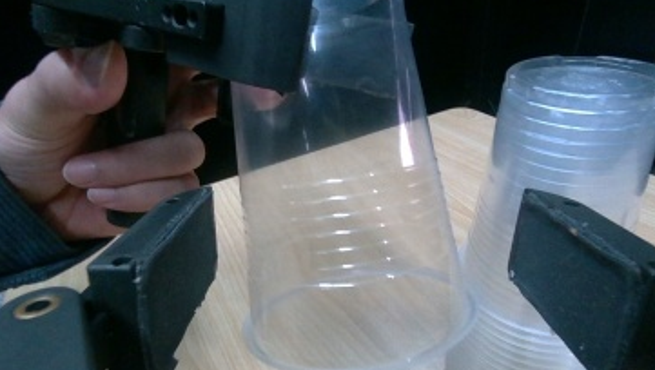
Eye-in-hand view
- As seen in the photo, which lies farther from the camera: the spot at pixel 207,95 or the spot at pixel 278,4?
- The spot at pixel 207,95.
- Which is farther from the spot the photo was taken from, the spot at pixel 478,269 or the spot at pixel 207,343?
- The spot at pixel 207,343.
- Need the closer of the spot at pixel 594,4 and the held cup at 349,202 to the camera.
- The held cup at 349,202.
